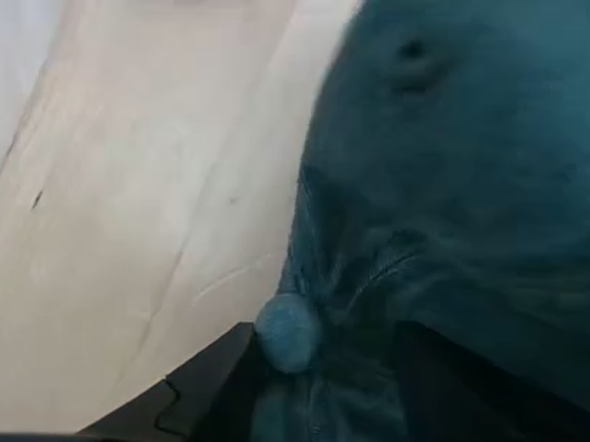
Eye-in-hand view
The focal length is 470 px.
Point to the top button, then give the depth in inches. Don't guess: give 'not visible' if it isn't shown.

(287,329), 4in

